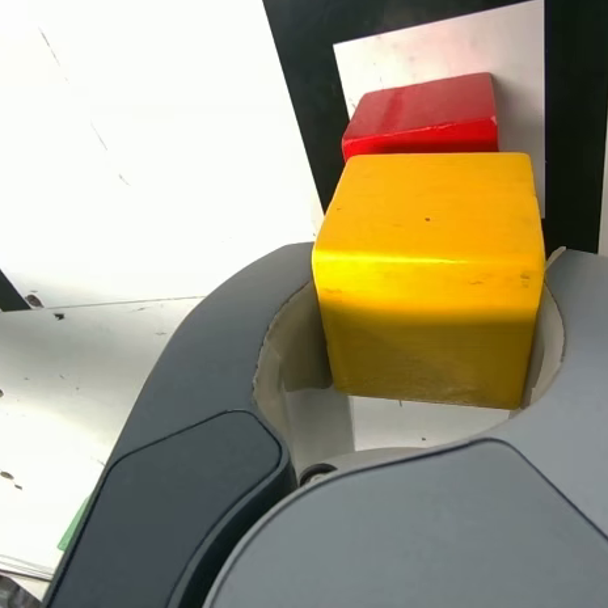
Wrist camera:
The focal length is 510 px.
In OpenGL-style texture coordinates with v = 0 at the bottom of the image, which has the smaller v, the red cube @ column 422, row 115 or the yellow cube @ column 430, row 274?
the yellow cube
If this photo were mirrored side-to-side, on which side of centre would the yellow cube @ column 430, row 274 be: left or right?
left
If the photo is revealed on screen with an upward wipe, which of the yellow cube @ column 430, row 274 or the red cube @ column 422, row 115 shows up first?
the yellow cube
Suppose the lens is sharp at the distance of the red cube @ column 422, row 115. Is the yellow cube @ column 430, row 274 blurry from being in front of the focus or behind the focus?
in front of the focus
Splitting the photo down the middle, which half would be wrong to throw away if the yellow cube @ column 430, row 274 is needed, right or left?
right
